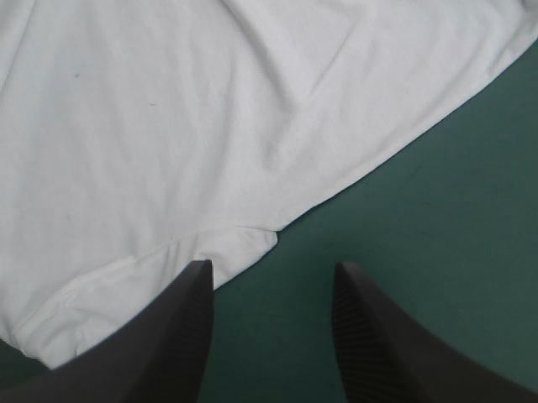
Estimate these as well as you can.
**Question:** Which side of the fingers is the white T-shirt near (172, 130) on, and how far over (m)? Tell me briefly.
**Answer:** About 0.081 m left.

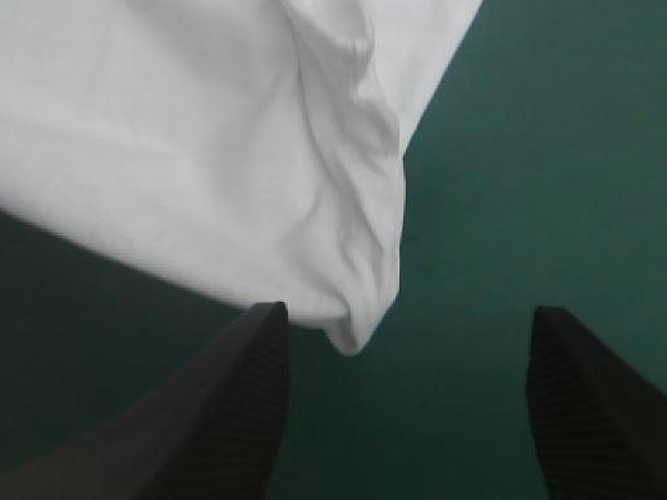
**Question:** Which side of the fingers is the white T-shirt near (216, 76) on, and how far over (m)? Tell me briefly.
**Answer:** About 0.071 m left.

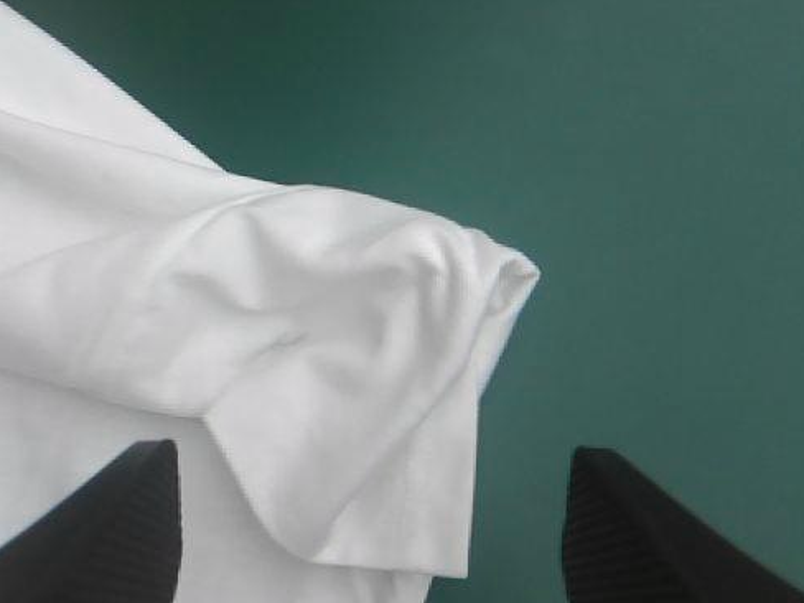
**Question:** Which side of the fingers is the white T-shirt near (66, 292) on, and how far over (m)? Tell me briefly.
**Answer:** About 0.102 m left.

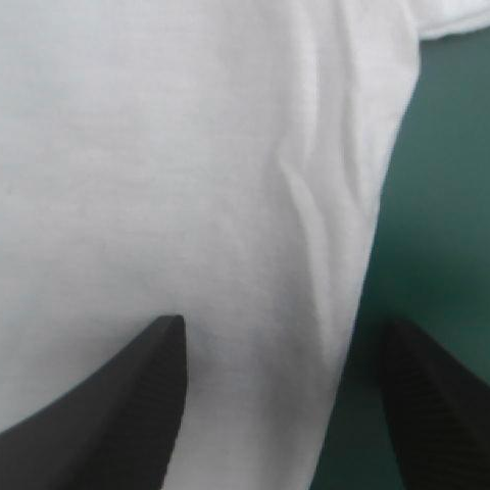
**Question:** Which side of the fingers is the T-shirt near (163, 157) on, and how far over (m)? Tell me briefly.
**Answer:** About 0.028 m left.

